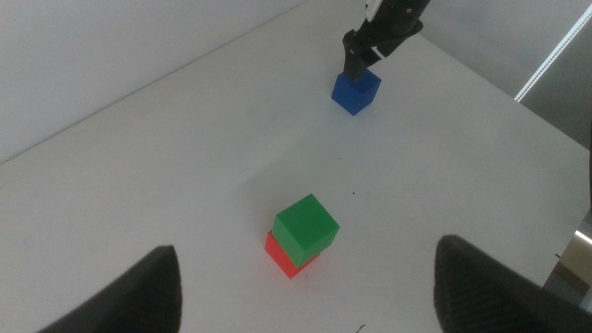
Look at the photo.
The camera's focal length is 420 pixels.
### What's the depth of the surface at [513, 28] in this frame, in m?
~0.805 m

### What's the depth of the surface at [184, 228] in this frame, in m?
~0.550 m

### What's the depth of the surface at [70, 30] in this frame, in m?
~0.504 m

### What's the depth of the surface at [177, 145] in this frame, in m?
~0.630 m

